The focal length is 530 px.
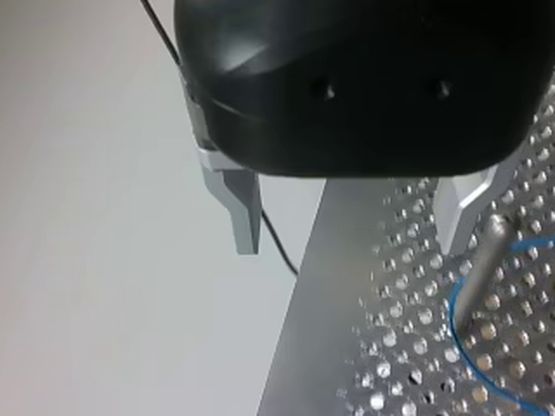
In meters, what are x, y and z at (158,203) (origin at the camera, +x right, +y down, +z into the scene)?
(-0.094, -0.003, 0.427)

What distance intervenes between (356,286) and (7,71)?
1.301 ft

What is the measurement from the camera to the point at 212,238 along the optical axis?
404mm

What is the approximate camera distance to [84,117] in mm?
483

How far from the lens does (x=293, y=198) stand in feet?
1.336

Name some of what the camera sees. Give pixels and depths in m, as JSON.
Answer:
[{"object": "post", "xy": [481, 264], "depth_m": 0.233}]

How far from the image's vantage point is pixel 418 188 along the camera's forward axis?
1.273 ft

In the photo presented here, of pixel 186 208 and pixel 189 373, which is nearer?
pixel 189 373

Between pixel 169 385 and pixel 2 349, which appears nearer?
pixel 169 385

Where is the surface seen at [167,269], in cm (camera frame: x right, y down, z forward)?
(-8.2, 4.6, 39.8)

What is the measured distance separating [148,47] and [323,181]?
0.228m

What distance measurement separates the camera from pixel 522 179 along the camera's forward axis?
14.83 inches

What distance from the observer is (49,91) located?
0.504 metres

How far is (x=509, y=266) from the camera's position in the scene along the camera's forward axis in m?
0.350

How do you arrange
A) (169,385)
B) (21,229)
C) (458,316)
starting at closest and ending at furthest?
(458,316) < (169,385) < (21,229)

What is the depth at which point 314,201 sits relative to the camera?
403 millimetres

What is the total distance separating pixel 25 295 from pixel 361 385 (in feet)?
0.852

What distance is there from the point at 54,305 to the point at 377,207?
9.84 inches
